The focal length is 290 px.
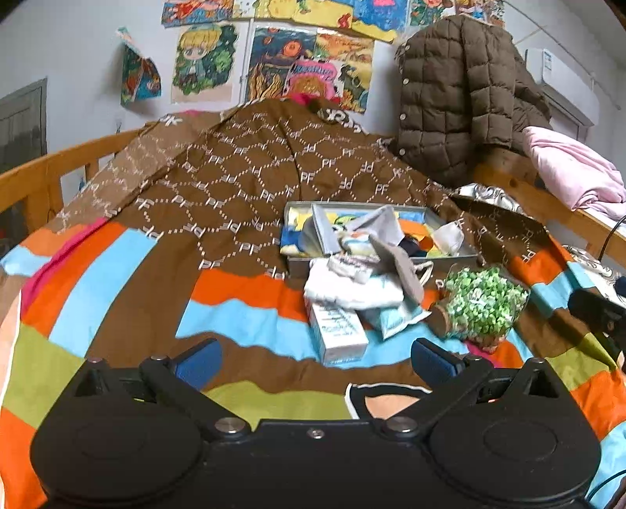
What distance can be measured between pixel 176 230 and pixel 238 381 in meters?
0.26

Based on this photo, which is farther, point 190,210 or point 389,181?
point 389,181

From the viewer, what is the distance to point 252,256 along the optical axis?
457mm

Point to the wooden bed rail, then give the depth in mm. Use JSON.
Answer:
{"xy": [548, 204], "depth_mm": 559}

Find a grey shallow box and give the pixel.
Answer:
(450, 259)

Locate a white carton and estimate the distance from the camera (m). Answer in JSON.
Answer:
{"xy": [339, 331], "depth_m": 0.341}

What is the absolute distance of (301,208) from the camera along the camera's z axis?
68.5 centimetres

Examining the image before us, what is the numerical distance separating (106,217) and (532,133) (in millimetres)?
938

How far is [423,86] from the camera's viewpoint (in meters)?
0.83

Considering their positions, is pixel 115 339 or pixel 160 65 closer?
pixel 115 339

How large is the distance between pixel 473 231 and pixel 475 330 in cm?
31.6

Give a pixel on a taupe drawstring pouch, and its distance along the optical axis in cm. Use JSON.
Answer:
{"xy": [399, 266], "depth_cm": 36.7}

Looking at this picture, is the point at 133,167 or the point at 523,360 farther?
the point at 133,167

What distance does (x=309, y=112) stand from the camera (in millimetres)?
858

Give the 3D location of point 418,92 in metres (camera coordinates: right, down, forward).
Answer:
(0.363, -0.633, 0.855)

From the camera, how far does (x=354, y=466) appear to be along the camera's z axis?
0.155 feet

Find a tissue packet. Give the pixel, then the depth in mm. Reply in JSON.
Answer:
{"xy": [395, 315], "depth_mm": 363}

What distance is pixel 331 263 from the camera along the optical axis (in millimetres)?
387

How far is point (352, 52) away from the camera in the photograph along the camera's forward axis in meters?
1.02

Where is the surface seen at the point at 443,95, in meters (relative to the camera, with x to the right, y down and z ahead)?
(0.429, -0.593, 0.795)

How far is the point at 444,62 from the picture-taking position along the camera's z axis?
2.410 feet

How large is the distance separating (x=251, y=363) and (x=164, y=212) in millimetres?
281

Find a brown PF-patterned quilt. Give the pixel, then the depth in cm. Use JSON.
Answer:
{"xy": [254, 168], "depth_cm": 65.1}
